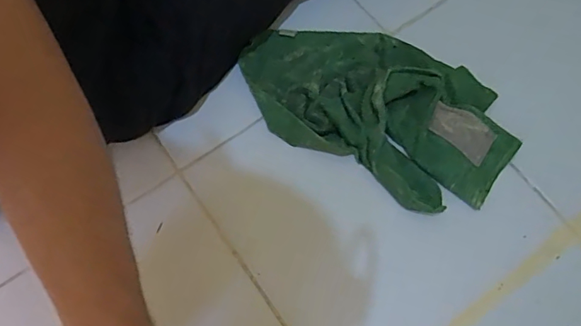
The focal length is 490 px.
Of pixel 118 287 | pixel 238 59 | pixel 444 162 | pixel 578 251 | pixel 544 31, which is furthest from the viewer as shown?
pixel 544 31

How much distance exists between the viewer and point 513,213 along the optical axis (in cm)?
50.9

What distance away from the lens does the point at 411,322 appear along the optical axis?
0.529m

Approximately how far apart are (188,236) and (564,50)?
1.953ft

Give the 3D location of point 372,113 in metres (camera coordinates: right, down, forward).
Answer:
(0.087, -0.052, 0.514)

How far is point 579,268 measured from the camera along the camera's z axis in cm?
64.7

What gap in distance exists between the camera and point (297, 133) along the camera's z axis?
1.720 ft

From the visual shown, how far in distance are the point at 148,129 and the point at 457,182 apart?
1.093 feet

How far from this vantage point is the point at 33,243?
313mm

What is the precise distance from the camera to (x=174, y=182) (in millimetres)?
525

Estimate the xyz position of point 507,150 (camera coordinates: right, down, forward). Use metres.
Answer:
(0.227, -0.014, 0.511)

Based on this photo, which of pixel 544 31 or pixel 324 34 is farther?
pixel 544 31

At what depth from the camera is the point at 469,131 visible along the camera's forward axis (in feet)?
1.672

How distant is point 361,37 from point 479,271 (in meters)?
0.292

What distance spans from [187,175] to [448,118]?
28.5 centimetres

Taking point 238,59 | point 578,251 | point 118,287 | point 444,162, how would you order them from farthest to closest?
point 578,251 → point 238,59 → point 444,162 → point 118,287

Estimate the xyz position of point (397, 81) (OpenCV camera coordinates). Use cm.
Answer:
(11.4, -8.7, 52.1)

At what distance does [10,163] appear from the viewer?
295 millimetres

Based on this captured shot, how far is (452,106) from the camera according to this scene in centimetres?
52.8

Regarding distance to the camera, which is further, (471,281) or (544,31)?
(544,31)

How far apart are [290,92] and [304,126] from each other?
4.8 cm

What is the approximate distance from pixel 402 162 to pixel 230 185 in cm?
18.6

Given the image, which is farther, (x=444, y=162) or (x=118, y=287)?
(x=444, y=162)
